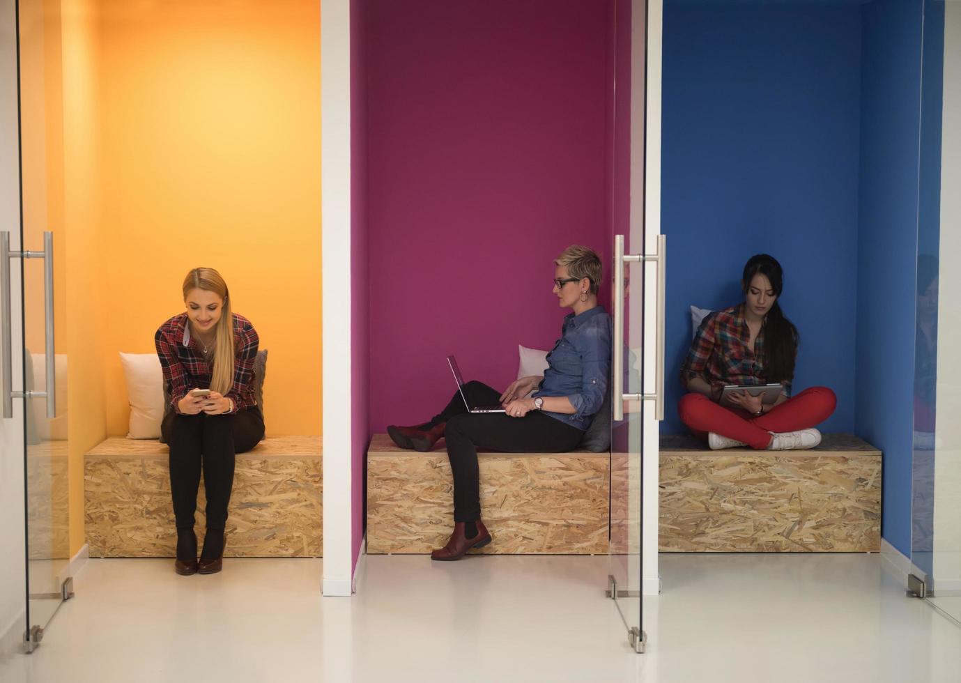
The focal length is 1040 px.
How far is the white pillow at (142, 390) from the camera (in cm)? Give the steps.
Opposite edges: (140, 353), (148, 439)
Physical size ≈ 37.8 cm
Size in the image = √((148 - 140)² + (439 - 353)²) = 86 px
Depth = focal length · physical size / size in the image = 1040 · 37.8 / 86 = 457.1 cm
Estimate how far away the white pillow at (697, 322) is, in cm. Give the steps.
Opposite edges: (713, 310), (692, 339)
Physical size ≈ 16.9 cm
Size in the image = √((713 - 692)² + (339 - 310)²) = 36 px
Depth = focal length · physical size / size in the image = 1040 · 16.9 / 36 = 488.2 cm
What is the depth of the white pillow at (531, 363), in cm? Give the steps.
Opposite edges: (520, 344), (520, 378)
Physical size ≈ 15.9 cm
Size in the image = 378 - 344 = 34 px
Depth = focal length · physical size / size in the image = 1040 · 15.9 / 34 = 486.4 cm
